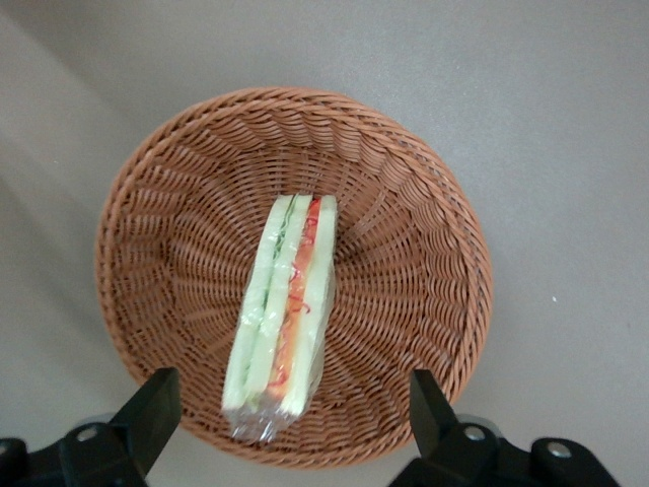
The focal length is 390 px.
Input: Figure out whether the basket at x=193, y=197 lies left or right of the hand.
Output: left
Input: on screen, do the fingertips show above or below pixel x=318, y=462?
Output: above
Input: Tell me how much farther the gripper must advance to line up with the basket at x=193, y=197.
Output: 17.1 centimetres
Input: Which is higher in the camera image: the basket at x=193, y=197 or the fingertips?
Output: the basket at x=193, y=197
